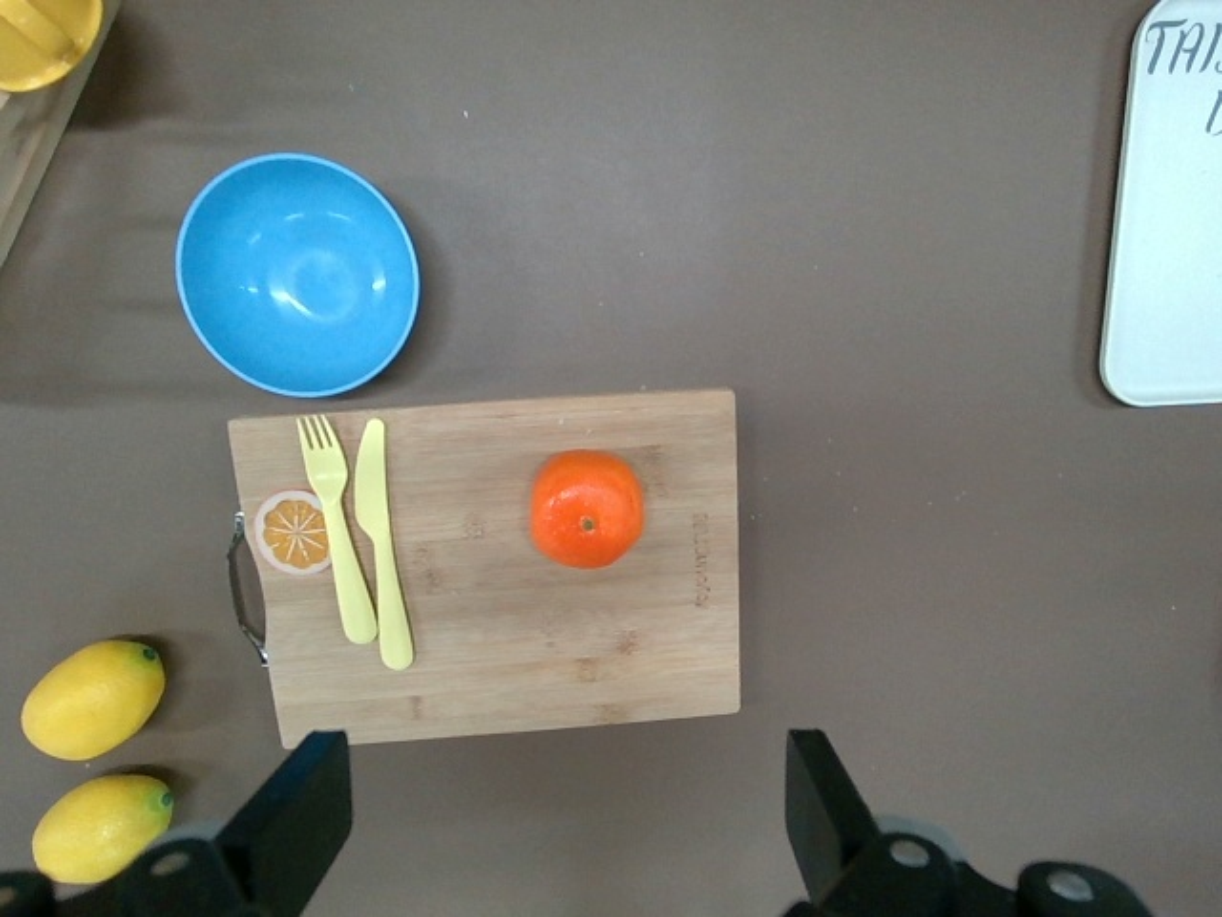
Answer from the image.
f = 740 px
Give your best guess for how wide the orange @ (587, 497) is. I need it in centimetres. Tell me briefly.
About 6.8 centimetres across.
